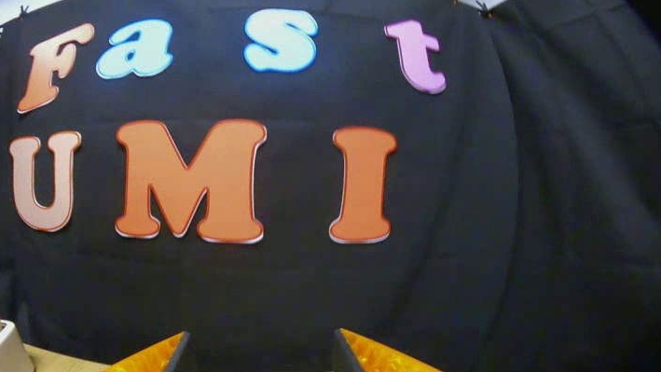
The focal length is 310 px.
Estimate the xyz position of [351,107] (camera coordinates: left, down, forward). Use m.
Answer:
(-0.053, -0.200, 0.667)

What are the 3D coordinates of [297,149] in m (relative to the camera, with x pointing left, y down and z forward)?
(0.067, -0.089, 0.642)

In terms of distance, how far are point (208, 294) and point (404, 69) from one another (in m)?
0.763

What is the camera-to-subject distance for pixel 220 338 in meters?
0.598

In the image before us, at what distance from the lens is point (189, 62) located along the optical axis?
0.612m

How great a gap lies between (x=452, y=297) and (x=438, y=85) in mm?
612

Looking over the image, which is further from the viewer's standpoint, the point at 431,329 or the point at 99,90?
the point at 431,329

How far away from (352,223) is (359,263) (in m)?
0.105

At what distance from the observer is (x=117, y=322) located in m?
0.555

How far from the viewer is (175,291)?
58.6 centimetres

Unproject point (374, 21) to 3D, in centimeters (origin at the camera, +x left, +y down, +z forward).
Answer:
(-13.9, -48.9, 68.9)

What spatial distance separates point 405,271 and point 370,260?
0.096 metres

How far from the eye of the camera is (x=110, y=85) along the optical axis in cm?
57.5

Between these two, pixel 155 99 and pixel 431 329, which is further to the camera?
pixel 431 329

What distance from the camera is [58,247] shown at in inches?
21.09

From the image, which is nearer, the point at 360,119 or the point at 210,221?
the point at 210,221

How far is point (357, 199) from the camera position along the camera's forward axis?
0.663 m

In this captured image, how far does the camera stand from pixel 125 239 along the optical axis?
57.0 cm

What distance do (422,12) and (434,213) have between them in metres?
0.639

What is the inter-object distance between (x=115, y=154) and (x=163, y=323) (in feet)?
1.580

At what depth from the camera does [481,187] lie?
722 millimetres
